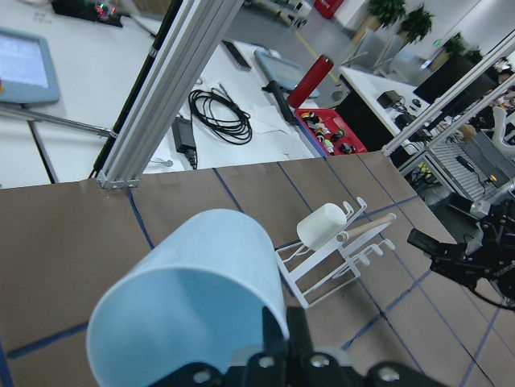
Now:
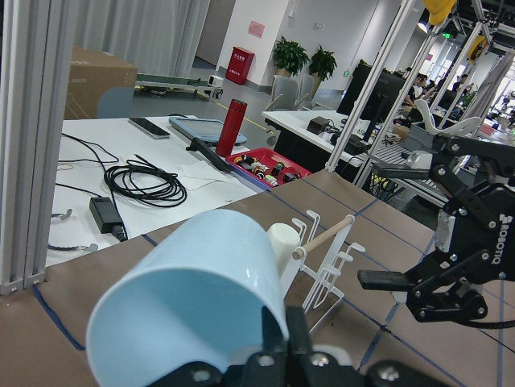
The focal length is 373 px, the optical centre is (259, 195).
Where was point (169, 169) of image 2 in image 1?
[243, 107]
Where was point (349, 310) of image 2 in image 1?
[360, 289]
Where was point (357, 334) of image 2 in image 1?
[359, 311]
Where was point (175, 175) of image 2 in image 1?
[247, 114]
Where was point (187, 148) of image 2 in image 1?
[262, 88]
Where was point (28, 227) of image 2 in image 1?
[142, 146]
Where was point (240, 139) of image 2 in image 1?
[313, 94]
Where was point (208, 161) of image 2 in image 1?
[277, 108]
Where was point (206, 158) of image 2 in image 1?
[277, 104]
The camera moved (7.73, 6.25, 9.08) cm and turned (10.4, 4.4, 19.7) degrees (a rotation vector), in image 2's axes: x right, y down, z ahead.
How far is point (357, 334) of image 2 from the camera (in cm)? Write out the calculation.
Match in image 1: (359, 311)
Lens distortion: small
Without the rotation = (359, 311) rotated by (-10.4, -4.4, -19.7) degrees = (381, 347)
Shift in x = 381 - 357 = 24 px
Pixels from centre = 381 - 259 = 122 px
Depth = (focal length * move right - pixels from centre * move ahead) / shift = (373 * 7.73 - 122 * 9.08) / 24 = (2883.29 - 1107.76) / 24 = 1775.53 / 24 = 74.0 cm
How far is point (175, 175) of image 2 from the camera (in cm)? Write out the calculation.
Match in image 1: (247, 114)
Lens distortion: small
Without the rotation = (247, 114) rotated by (-10.4, -4.4, -19.7) degrees = (204, 195)
Shift in x = 204 - 175 = 29 px
Pixels from centre = 204 - 259 = -55 px
Depth = (focal length * move right - pixels from centre * move ahead) / shift = (373 * 7.73 - (-55) * 9.08) / 29 = (2883.29 - (-499.4)) / 29 = 3382.69 / 29 = 116.6 cm
